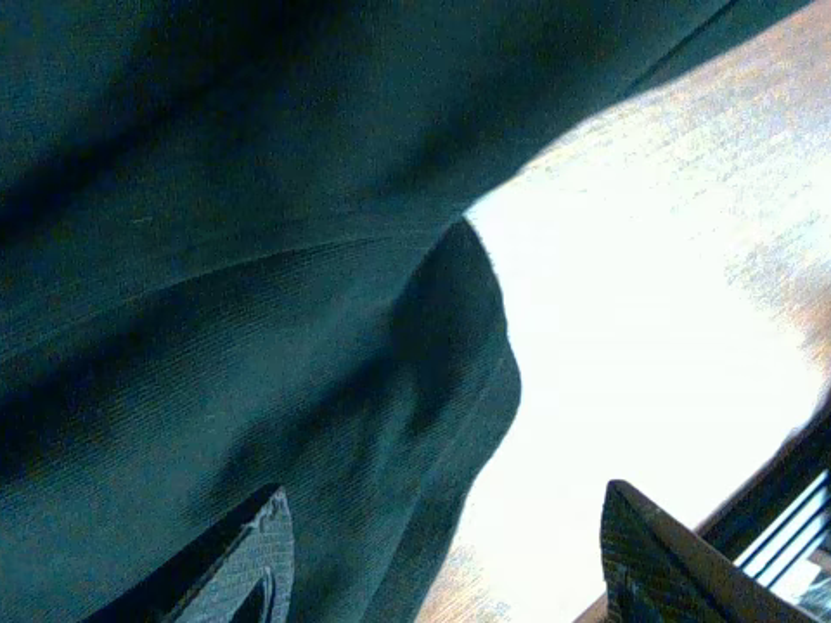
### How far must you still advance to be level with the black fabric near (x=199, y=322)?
4.4 centimeters

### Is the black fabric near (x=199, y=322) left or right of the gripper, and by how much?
Left: 5.7 centimeters

